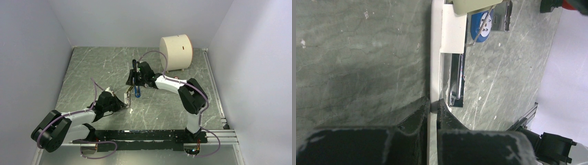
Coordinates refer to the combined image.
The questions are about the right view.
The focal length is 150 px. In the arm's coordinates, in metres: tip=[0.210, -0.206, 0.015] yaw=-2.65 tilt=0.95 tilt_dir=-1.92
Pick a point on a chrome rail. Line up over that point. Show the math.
Chrome rail: at (457, 79)
Going straight down, the gripper lands at: (427, 97)
Offset right in the picture: about 0.010 m
Offset up in the picture: about 0.025 m
Picture right, in the arm's axes = (cos(yaw), sin(yaw)) = (cos(-2.65), sin(-2.65)) = (-0.882, -0.472)
Picture up, in the arm's axes = (-sin(yaw), cos(yaw)) = (0.472, -0.882)
Move = offset right * picture right + offset up * picture up = 0.010 * (-0.882, -0.472) + 0.025 * (0.472, -0.882) = (0.003, -0.027) m
Goal = tip + move = (0.210, -0.206) + (0.003, -0.027) = (0.213, -0.233) m
Length of the move = sqrt(0.003^2 + (-0.027)^2) = 0.027 m
Already lined up (within 0.02 m)? 0.027 >= 0.02, so no
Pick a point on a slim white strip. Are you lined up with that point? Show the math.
Slim white strip: at (435, 62)
Going straight down, the gripper lands at: (427, 97)
Offset right in the picture: about -0.010 m, ignoring height (the point only appears right of the landing spot because of the viewpoint)
Offset up in the picture: about 0.041 m
Picture right, in the arm's axes = (cos(yaw), sin(yaw)) = (cos(-2.65), sin(-2.65)) = (-0.882, -0.472)
Picture up, in the arm's axes = (-sin(yaw), cos(yaw)) = (0.472, -0.882)
Move = offset right * picture right + offset up * picture up = -0.010 * (-0.882, -0.472) + 0.041 * (0.472, -0.882) = (0.028, -0.031) m
Goal = tip + move = (0.210, -0.206) + (0.028, -0.031) = (0.238, -0.237) m
Length of the move = sqrt(0.028^2 + (-0.031)^2) = 0.042 m
Lined up (within 0.02 m)? 0.042 >= 0.02, so no
